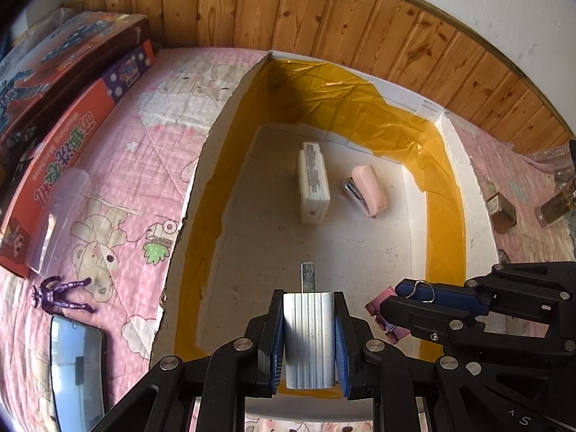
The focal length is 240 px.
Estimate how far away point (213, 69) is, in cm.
35.8
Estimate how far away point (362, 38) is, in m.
0.384
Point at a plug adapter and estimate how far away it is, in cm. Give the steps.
Pixel: (309, 339)
Edges: (283, 327), (334, 325)
Size in pixels = sqrt((334 - 283)^2 + (327 - 325)^2) = 51 px
Physical size: about 2.1 cm
Distance = focal length * physical size / size in pixels = 240 * 2.1 / 51 = 9.9 cm
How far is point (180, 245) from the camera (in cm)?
12.0
